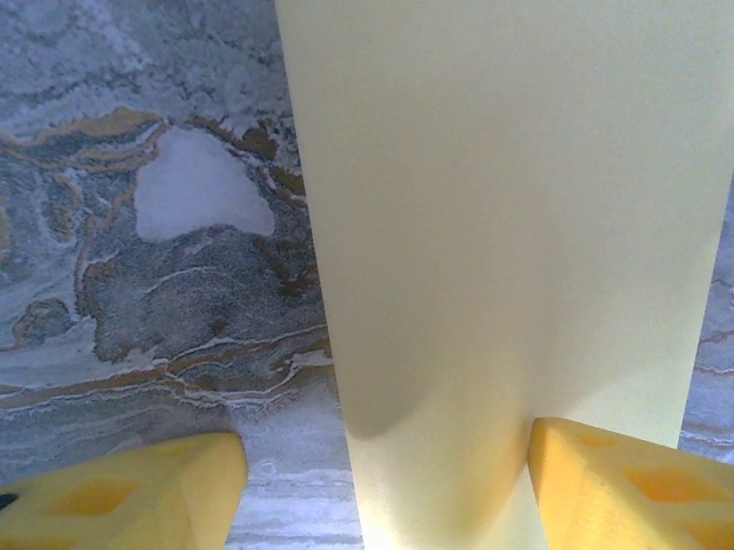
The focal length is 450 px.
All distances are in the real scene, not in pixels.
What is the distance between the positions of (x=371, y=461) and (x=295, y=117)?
72 mm

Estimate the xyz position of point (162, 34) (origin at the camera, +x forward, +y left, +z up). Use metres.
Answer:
(0.063, 0.030, 0.034)

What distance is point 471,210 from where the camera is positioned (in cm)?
8.2

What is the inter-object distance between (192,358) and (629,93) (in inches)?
3.67

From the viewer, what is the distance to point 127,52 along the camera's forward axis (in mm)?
63

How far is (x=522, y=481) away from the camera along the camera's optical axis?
10.7 centimetres

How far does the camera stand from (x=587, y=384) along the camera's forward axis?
10.3 centimetres

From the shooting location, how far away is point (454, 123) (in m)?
0.076

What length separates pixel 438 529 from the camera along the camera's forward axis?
0.351 feet

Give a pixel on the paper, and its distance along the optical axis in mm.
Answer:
[505,229], 85 mm

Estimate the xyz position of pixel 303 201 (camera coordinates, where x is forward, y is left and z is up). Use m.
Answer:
(0.076, 0.012, 0.013)

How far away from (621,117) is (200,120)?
0.074 metres

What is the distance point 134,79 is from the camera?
64mm

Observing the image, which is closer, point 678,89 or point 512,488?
point 678,89

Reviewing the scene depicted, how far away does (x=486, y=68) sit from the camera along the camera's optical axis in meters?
0.074

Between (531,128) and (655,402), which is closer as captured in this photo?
(531,128)

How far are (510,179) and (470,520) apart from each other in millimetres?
81

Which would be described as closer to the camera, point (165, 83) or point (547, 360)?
point (165, 83)
